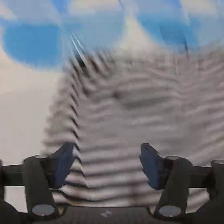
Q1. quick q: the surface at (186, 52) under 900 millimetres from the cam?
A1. yep

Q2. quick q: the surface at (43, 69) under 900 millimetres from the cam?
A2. yep

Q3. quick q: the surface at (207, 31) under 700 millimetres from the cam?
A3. yep

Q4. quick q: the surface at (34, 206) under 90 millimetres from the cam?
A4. yep

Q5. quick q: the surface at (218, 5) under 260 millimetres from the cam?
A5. nope

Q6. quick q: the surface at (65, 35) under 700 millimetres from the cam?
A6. yep

